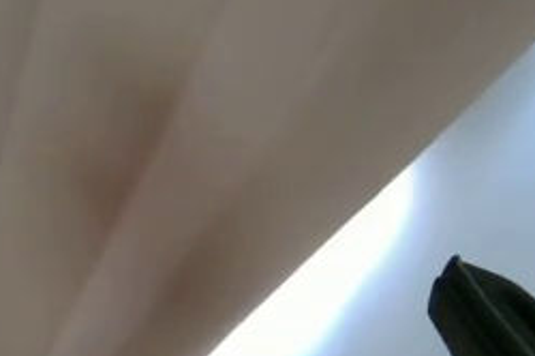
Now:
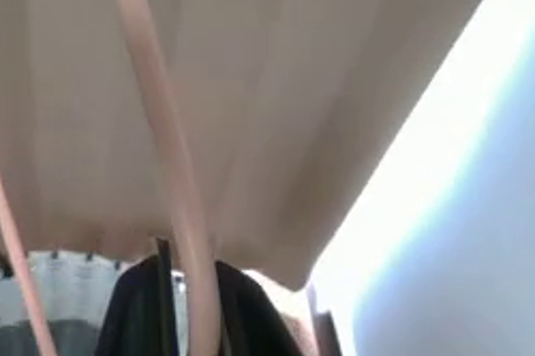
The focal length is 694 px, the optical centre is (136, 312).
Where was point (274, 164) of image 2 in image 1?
[104, 325]
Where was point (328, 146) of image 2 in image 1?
[164, 311]
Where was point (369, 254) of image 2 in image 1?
out of view
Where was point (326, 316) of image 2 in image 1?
out of view
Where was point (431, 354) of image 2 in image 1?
out of view
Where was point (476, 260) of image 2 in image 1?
out of view
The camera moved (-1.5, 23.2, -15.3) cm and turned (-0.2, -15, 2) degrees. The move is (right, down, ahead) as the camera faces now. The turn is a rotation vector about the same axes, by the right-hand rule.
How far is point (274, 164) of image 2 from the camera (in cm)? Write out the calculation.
Match in image 1: (104, 325)
Lens distortion: small
With the camera's turn undone = (104, 325) rotated by (0.2, 15, -2) degrees = (288, 321)
Parallax in y = 321 - 164 = 157 px
Pixels from centre = 321 - 312 = 9 px
Depth = (focal length × move down - pixels from centre × move ahead) / parallax = (694 × 23.2 - 9 × (-15.3)) / 157 = (16100.8 - (-137.7)) / 157 = 16238.5 / 157 = 103.4 cm
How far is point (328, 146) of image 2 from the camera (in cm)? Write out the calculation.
Match in image 1: (164, 311)
Lens distortion: small
With the camera's turn undone = (164, 311) rotated by (0.2, 15, -2) degrees = (352, 304)
Parallax in y = 304 - 146 = 158 px
Pixels from centre = 304 - 312 = -8 px
Depth = (focal length × move down - pixels from centre × move ahead) / parallax = (694 × 23.2 - (-8) × (-15.3)) / 158 = (16100.8 - 122.4) / 158 = 15978.4 / 158 = 101.1 cm
